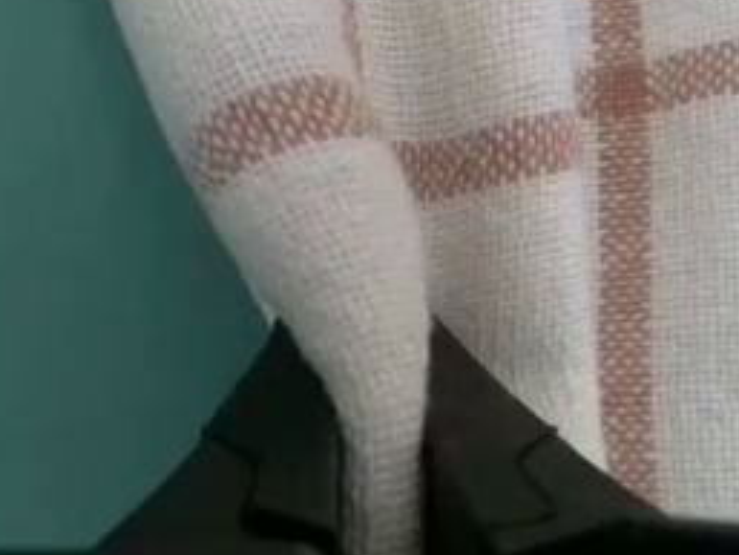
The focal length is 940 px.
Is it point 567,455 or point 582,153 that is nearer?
point 567,455

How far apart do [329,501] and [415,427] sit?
0.67 inches

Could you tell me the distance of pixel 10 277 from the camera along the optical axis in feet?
0.414

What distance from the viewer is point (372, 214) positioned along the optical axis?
0.100m

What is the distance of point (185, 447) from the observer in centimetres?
12.7

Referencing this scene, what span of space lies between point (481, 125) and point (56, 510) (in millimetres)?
76

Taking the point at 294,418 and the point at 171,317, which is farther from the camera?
the point at 171,317

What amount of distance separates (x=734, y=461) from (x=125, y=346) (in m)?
0.078

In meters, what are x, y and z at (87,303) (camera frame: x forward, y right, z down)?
(0.127, -0.039, 0.004)

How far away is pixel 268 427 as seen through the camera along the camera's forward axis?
0.252ft

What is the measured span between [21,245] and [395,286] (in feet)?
0.196

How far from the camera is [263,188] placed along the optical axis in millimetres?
100

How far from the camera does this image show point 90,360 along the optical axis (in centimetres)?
12.7

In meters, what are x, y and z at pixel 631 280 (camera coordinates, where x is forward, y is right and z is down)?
(0.121, 0.032, 0.000)

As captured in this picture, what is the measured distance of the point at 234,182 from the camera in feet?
0.332

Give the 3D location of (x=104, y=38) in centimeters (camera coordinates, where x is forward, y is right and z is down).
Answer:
(12.9, -3.8, -3.4)

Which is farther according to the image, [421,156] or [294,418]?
[421,156]

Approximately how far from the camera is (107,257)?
0.127 m

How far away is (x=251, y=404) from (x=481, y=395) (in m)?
0.021

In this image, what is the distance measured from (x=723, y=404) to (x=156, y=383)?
0.235 feet

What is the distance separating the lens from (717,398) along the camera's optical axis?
0.120 metres
